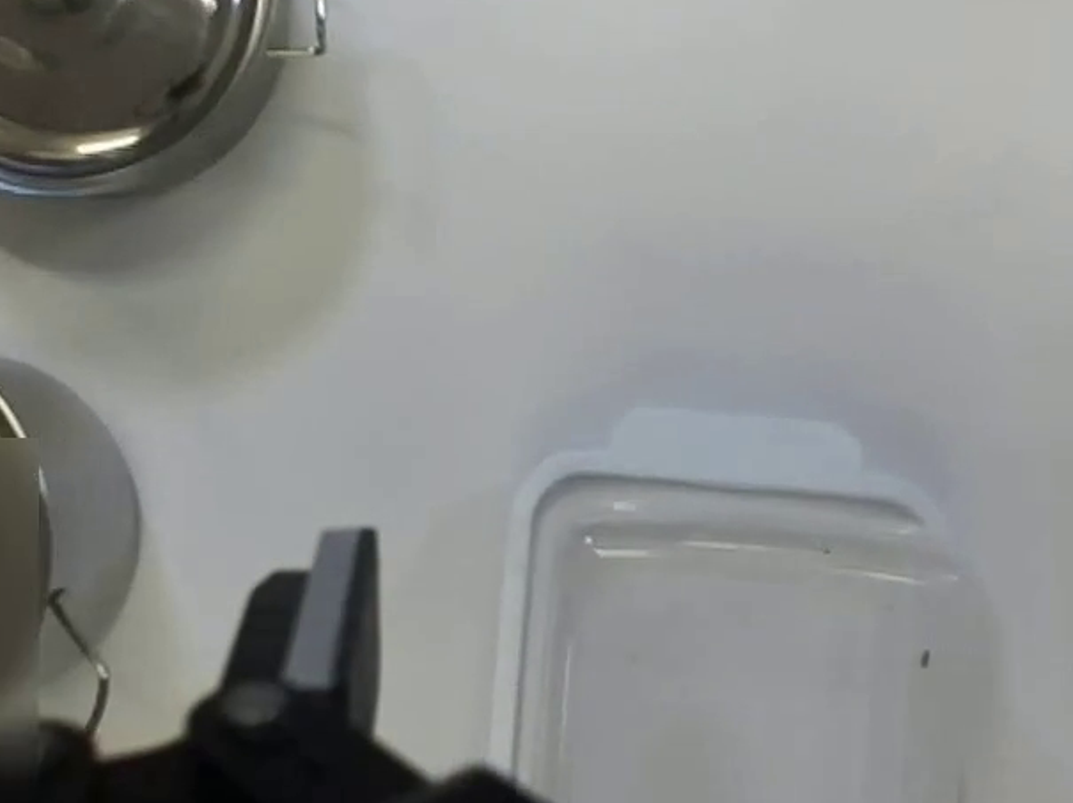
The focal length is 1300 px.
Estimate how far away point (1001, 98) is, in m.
0.31
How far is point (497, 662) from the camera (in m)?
0.31
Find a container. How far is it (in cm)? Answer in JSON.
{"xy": [731, 679], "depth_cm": 30.7}
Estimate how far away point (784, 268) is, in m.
0.31
